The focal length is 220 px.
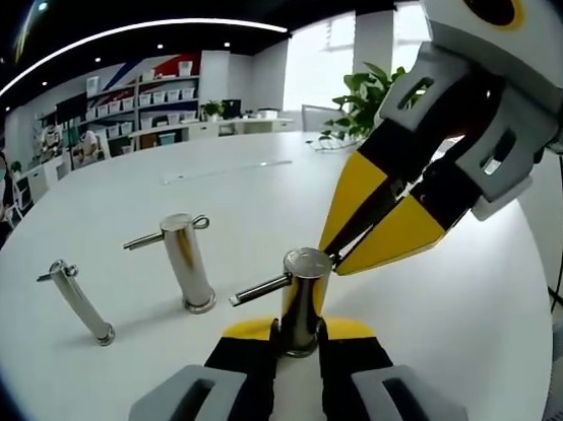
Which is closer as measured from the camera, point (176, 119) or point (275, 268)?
point (275, 268)

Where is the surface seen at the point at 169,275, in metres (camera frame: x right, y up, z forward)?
(-0.094, -0.052, 0.155)

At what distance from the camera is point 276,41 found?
3.947m

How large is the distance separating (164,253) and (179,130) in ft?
15.622

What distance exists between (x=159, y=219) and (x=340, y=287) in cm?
22.1

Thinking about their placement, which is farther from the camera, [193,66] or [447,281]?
[193,66]

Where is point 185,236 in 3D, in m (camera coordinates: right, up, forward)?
(-0.050, -0.013, 0.104)

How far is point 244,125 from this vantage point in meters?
3.954

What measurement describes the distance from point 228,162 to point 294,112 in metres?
3.928

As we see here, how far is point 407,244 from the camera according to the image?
0.068 m

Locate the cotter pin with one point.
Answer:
(259, 289)

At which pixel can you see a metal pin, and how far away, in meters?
[305, 279], 0.079 meters

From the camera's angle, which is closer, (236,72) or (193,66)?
(193,66)

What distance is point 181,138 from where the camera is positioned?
4093 millimetres

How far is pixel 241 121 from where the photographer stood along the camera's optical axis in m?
3.150

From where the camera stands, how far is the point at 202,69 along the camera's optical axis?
4.278m

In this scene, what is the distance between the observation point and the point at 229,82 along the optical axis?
4760 mm

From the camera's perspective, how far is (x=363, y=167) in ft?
0.275

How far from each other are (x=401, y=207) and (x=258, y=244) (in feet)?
0.488
